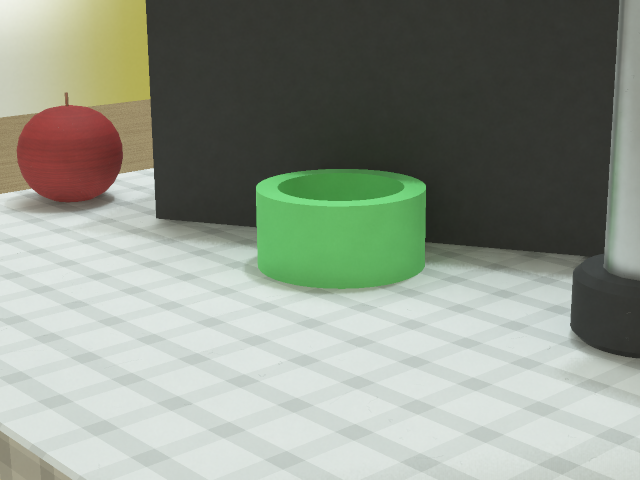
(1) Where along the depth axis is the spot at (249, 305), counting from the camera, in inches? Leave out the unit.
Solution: 24.3
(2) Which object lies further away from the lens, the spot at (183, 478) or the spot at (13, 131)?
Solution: spot at (13, 131)
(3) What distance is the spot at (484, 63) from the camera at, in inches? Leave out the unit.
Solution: 27.0
